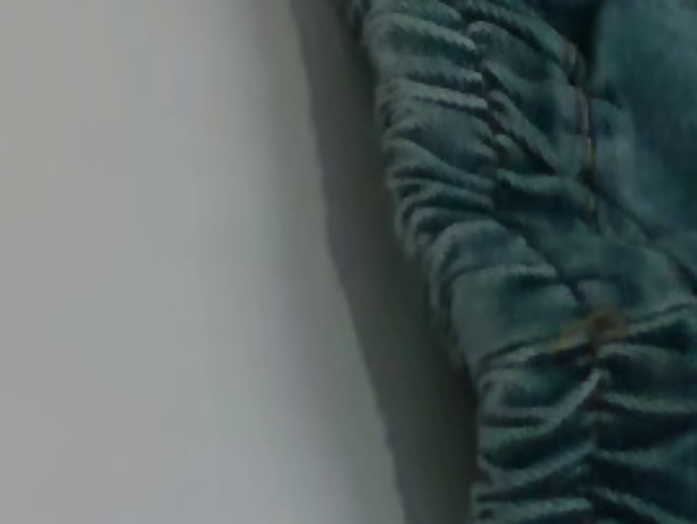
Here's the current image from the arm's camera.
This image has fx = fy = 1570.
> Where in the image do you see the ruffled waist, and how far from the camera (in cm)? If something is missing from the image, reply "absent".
x=553, y=382, 22 centimeters
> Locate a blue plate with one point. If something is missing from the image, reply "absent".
absent
